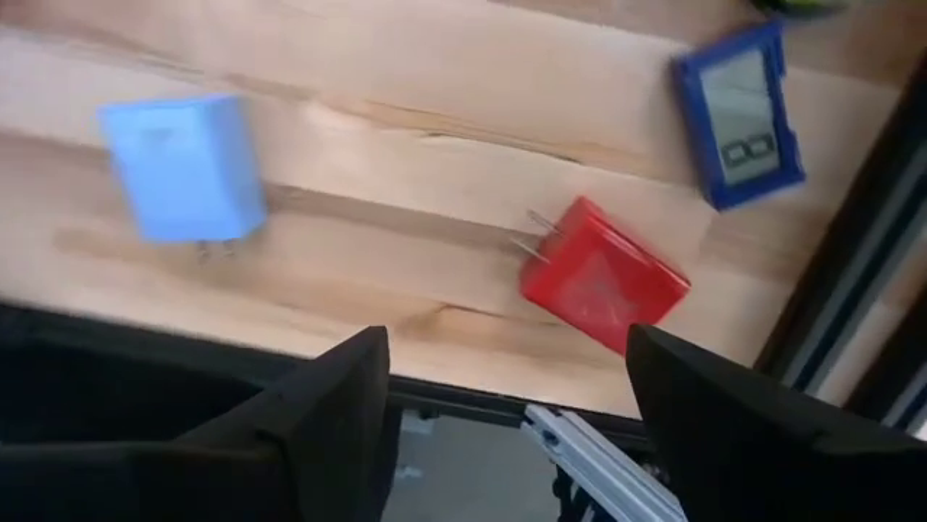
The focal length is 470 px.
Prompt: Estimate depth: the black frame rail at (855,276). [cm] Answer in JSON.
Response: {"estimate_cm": 19.9}

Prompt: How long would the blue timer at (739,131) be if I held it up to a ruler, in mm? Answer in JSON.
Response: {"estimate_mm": 66}

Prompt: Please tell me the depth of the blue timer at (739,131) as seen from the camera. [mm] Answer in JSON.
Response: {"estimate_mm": 190}

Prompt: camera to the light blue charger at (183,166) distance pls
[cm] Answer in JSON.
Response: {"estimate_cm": 18.1}

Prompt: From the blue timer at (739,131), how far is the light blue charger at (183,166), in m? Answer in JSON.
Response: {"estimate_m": 0.222}

